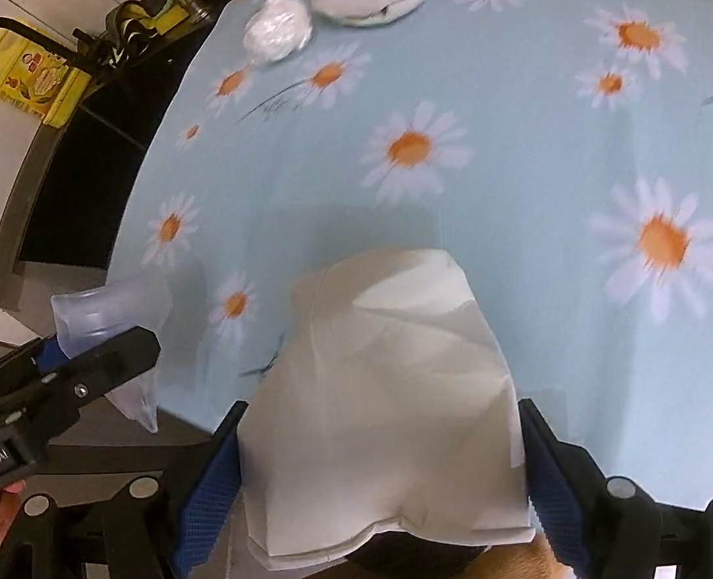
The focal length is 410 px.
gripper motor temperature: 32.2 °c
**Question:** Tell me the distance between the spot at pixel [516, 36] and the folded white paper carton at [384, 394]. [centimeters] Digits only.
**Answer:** 22.1

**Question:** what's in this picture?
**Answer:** a gripper is holding a crumpled white item over a light blue tablecloth printed with daisies.

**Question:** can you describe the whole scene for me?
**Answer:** a wrist or hand-held camera looks down on a light blue cloth with white and orange flowers, with a creased white paper-like item between two blue-padded jaws. a translucent plastic piece is by another black gripper part on the left, and a shiny crumpled ball sits near the top. there's a dark surface with some yellow items in the upper left corner.

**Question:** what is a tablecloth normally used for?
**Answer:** it's used to cover and protect a table.

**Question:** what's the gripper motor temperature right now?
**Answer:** it's reading 32.2 °c.

